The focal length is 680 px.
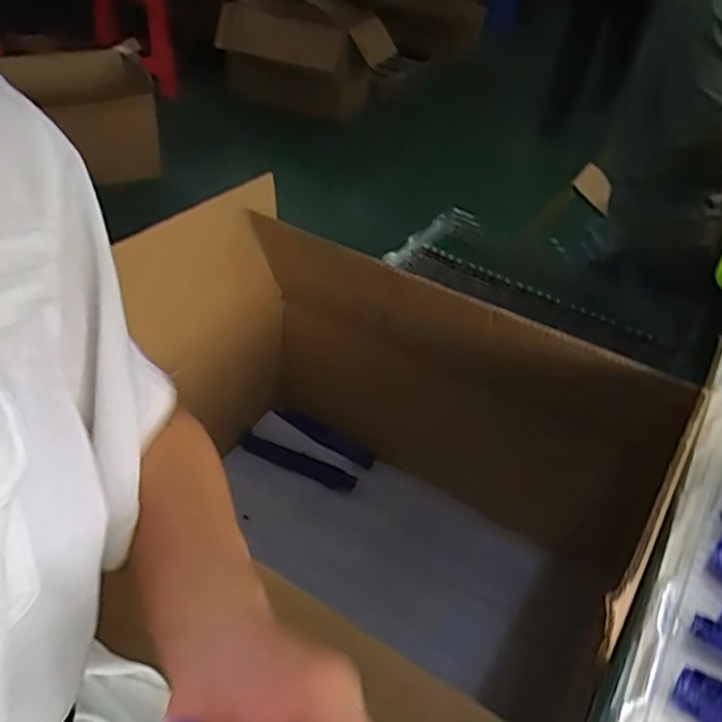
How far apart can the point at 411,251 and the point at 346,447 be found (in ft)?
1.799

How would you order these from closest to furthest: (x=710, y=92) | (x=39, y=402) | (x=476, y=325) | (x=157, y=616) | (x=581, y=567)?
1. (x=39, y=402)
2. (x=157, y=616)
3. (x=476, y=325)
4. (x=581, y=567)
5. (x=710, y=92)

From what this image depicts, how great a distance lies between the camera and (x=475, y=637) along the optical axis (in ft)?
2.646

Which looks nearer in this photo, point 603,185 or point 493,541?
point 493,541

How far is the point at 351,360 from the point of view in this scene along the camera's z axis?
93.5 cm

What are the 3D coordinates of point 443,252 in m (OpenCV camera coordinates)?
(0.166, -0.219, 1.379)

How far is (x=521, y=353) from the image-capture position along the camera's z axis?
0.709 metres

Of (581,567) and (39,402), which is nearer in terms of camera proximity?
(39,402)

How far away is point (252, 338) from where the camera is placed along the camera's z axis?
943 millimetres

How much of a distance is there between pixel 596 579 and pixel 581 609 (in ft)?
0.128

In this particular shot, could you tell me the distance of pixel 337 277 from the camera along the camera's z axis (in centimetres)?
83.4

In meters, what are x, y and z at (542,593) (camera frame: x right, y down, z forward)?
(0.216, 0.277, 0.810)

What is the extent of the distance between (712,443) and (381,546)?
1.471ft

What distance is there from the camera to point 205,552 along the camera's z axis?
345mm

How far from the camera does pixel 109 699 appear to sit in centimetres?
41.2

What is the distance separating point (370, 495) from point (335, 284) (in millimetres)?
295

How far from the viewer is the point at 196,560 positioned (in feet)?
1.102

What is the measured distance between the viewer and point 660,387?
62.0 cm

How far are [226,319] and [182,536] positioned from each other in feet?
1.888

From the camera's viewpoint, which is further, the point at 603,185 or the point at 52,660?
the point at 603,185

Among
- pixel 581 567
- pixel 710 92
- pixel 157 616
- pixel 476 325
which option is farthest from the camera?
pixel 710 92

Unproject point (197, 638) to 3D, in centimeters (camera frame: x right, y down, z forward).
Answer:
(-7.3, 12.5, 30.6)

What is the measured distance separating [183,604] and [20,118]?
221mm
